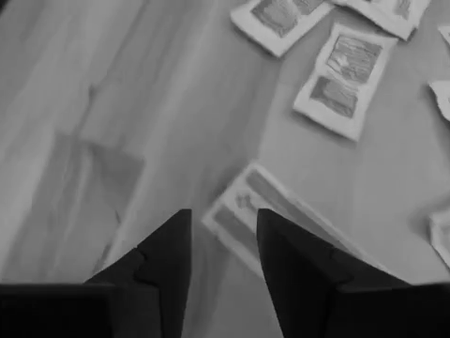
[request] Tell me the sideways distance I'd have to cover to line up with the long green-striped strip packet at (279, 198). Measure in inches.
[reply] right by 0.9 in
